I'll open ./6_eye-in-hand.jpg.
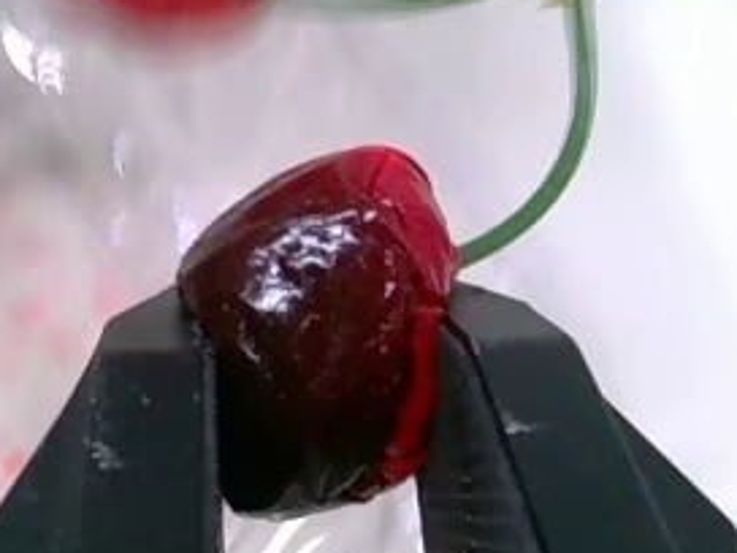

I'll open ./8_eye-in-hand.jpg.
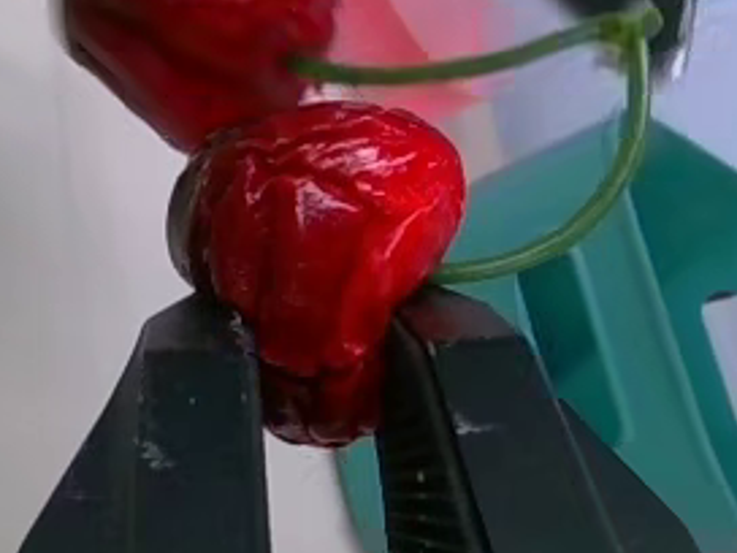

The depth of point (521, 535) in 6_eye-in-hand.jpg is 6.9 cm.
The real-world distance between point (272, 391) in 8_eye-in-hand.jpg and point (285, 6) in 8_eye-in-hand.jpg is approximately 3.8 cm.
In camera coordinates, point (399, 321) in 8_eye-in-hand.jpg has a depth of 8.7 cm.
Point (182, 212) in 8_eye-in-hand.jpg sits 9.3 cm from the camera.
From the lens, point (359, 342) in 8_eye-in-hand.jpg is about 8.7 cm away.
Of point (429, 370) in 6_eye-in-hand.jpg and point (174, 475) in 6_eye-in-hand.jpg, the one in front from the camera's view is point (174, 475) in 6_eye-in-hand.jpg.
